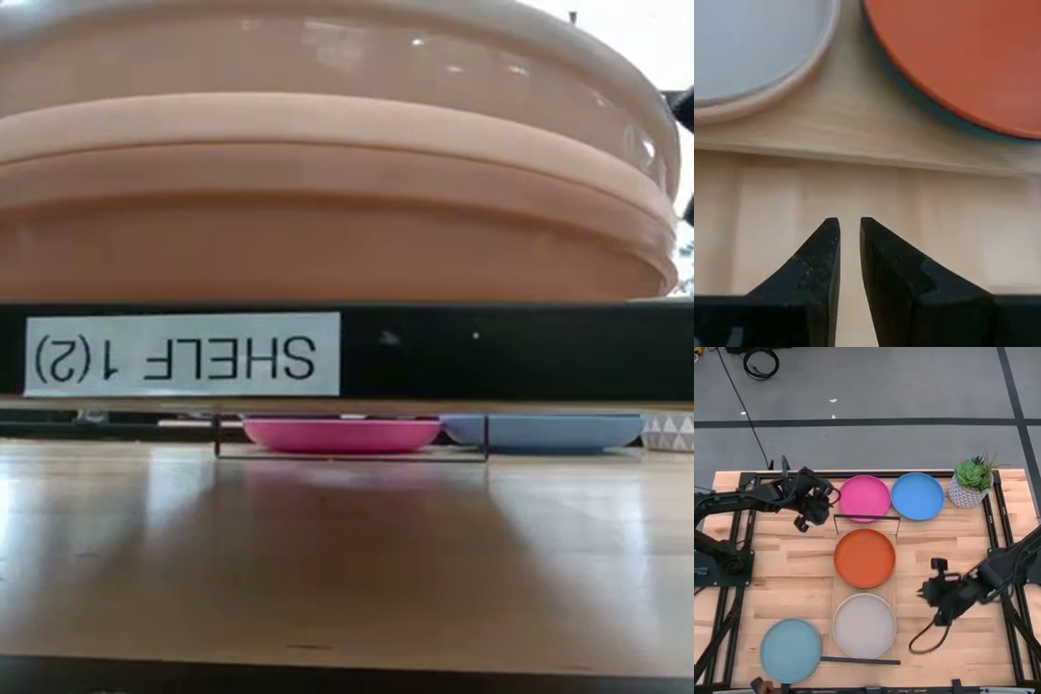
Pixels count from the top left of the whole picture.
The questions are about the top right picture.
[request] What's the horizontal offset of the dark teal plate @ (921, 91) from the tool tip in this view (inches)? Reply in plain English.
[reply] 1.8 inches right or so.
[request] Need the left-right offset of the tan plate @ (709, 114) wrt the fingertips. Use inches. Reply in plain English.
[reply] Roughly 2.8 inches left for the tan plate @ (709, 114).
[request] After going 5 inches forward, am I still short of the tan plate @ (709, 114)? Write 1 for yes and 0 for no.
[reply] 0
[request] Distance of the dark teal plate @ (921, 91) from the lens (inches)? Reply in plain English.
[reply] Its depth is about 7.2 inches.
